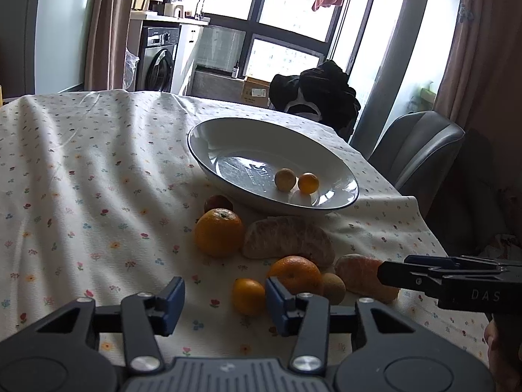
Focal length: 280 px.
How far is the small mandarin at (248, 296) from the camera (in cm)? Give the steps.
Physical size ≈ 2.6 cm
Edge pixels: (248, 278), (248, 316)
Size in the image = 316 − 278 = 38 px
Distance from the camera = focal length × physical size / size in the image = 280 × 2.6 / 38 = 19.2 cm
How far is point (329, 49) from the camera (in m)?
2.252
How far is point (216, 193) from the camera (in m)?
0.284
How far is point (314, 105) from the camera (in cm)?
117.0
